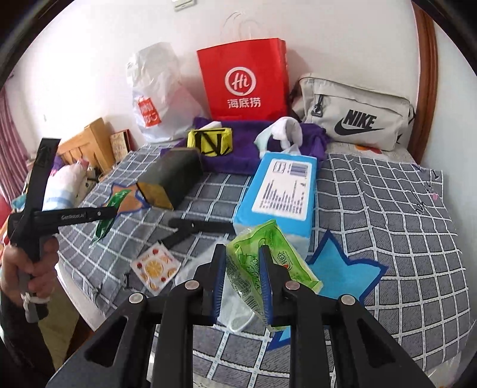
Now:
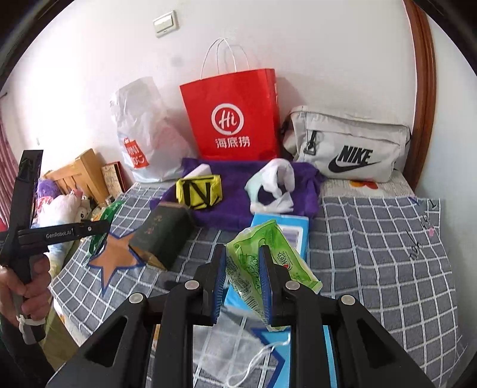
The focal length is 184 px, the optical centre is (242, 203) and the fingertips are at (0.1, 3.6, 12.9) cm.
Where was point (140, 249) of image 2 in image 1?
[147, 184]
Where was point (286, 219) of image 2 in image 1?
[295, 156]
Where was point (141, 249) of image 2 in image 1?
[148, 184]
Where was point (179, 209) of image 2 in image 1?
[191, 151]
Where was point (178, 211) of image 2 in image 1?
[189, 153]
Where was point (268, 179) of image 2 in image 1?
[278, 130]
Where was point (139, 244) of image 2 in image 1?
[147, 181]
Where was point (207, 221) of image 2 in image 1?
[217, 165]
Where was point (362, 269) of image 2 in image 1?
[370, 211]
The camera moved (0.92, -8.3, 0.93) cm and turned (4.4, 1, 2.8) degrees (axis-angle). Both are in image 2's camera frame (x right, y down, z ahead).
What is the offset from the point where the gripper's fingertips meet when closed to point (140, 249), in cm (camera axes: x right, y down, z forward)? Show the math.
Same point in image 1: (147, 184)
Lens distortion: too large to triangulate
Depth by eye ~ 27.6 cm
Right of the camera ~ -17.6 cm
Down from the camera ~ 7.9 cm
From the fingertips = (right, down, depth) - fingertips = (-17.6, 7.9, 27.6) - (0.1, 3.6, 12.9) = (-17.7, 4.3, 14.7) cm
Between the fingers? no
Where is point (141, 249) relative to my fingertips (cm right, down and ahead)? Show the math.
Same point in image 1: (148, 184)
Lens distortion: too large to triangulate
Depth by eye ~ 27.5 cm
Right of the camera ~ -17.4 cm
Down from the camera ~ 8.0 cm
From the fingertips = (right, down, depth) - fingertips = (-17.4, 8.0, 27.5) - (0.1, 3.6, 12.9) = (-17.5, 4.4, 14.6) cm
Between the fingers? no
